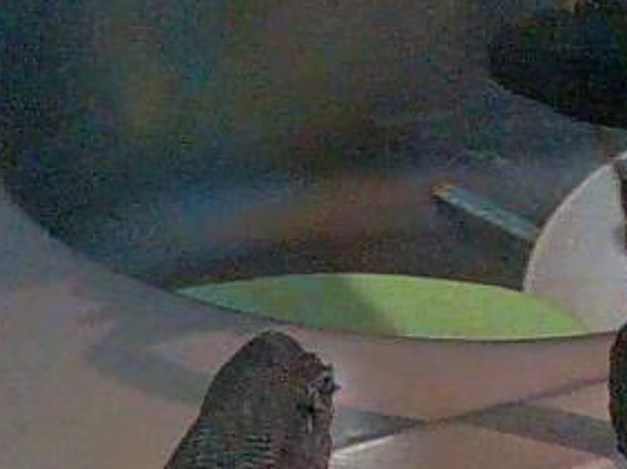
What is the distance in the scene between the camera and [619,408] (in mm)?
96

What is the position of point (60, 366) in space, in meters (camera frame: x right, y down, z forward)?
(-0.038, 0.020, 0.139)

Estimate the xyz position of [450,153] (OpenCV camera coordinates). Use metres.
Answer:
(0.080, -0.046, 0.525)

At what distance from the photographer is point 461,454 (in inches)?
4.92

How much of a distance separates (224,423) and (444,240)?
0.424 metres

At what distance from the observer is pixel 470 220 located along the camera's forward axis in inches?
19.95

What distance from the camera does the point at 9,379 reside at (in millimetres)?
136

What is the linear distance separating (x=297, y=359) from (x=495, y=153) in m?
0.451

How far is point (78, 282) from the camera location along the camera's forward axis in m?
0.161

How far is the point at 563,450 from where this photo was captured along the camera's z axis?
0.126 meters

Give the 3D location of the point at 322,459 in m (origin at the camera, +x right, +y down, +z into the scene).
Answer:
(0.001, 0.023, 0.092)

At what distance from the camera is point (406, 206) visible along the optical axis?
0.511 metres

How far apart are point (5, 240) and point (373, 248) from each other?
330 mm

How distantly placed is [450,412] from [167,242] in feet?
1.112

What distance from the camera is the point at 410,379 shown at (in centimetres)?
14.0

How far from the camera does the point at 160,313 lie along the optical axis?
153mm
